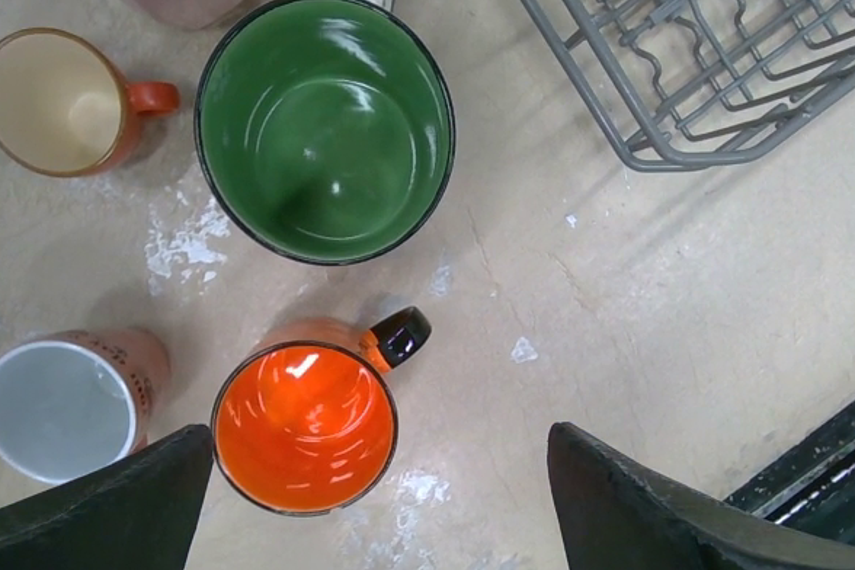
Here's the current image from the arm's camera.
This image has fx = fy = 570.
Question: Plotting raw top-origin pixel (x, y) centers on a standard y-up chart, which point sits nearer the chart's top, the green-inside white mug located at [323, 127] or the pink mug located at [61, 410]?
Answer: the pink mug

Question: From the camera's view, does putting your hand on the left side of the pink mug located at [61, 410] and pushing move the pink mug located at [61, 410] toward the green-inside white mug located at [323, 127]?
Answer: yes

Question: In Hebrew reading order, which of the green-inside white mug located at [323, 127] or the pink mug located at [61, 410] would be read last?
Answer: the pink mug

